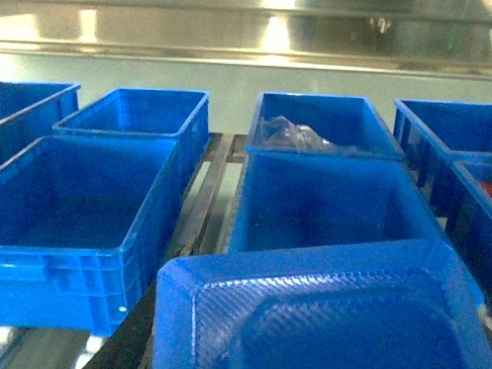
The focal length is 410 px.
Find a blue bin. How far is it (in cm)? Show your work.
Pixel: (370, 324)
Edge pixels: (156, 322), (479, 322)
Size in the image = 479 − 156 = 323 px
Physical size ≈ 5.2 cm
Depth = focal length × physical size / size in the image = 410 × 5.2 / 323 = 6.6 cm
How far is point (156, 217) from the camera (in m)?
0.731
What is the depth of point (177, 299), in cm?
6.7
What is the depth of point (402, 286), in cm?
6.3
